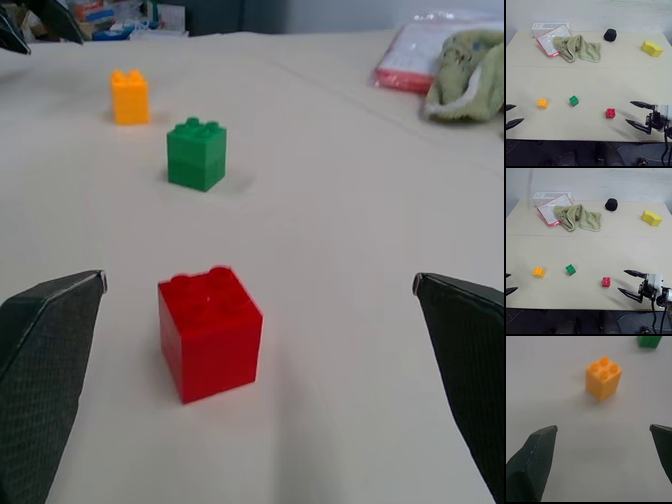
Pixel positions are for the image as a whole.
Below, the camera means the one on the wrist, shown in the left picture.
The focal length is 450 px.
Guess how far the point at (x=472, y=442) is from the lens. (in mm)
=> 80 mm
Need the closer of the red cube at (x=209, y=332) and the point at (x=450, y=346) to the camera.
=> the point at (x=450, y=346)
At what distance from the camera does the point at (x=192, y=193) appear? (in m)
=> 0.306 m
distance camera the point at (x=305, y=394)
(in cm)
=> 17.8 cm
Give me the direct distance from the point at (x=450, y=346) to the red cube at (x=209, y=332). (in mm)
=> 83 mm
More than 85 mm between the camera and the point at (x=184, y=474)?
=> yes
